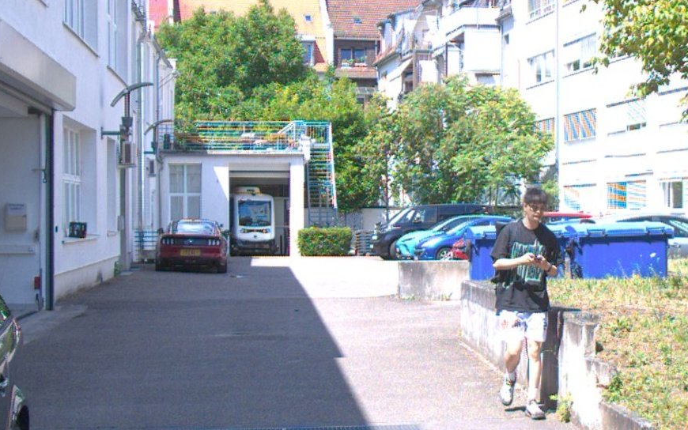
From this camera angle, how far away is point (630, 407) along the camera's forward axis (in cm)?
862

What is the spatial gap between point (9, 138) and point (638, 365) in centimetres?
1460

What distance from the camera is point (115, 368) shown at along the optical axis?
44.4ft

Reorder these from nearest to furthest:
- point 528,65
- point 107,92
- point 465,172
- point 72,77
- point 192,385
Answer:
point 192,385 → point 72,77 → point 107,92 → point 465,172 → point 528,65

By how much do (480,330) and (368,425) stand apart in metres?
4.28

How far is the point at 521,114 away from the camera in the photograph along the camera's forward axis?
58.1 m

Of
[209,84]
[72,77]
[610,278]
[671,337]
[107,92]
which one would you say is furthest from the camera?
[209,84]

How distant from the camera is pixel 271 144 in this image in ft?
208

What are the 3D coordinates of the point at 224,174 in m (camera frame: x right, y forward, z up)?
(-4.73, 51.10, 1.53)

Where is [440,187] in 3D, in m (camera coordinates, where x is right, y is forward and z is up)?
(4.45, 58.70, 1.20)

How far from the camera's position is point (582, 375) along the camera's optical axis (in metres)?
9.56

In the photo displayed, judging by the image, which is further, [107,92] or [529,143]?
[529,143]

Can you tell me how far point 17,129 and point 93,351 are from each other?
7300 millimetres

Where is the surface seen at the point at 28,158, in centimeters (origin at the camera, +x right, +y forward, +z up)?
(-521, 2147, 89)

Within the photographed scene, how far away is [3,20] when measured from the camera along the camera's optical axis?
17378mm

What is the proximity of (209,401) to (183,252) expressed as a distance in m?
22.8

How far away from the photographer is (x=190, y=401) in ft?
37.2

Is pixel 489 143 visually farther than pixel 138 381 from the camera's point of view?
Yes

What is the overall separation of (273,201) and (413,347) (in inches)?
1515

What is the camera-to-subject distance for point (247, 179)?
2239 inches

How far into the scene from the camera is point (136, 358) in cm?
1445

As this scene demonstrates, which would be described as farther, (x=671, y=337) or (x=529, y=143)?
(x=529, y=143)

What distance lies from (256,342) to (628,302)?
6.26 m
